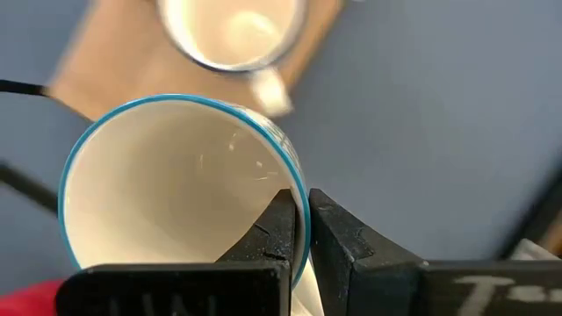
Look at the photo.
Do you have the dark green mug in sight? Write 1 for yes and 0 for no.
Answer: 0
Depth estimate for the blue-rimmed white mug at (176, 189), please. No need to be exact.
Answer: 13 cm
Distance from camera to the spot at (81, 62): does it exceed 12 cm? Write 1 for yes and 0 for no.
Answer: 1
What distance is the spot at (174, 149) from the camera at? No need to be exact.
Answer: 12 cm
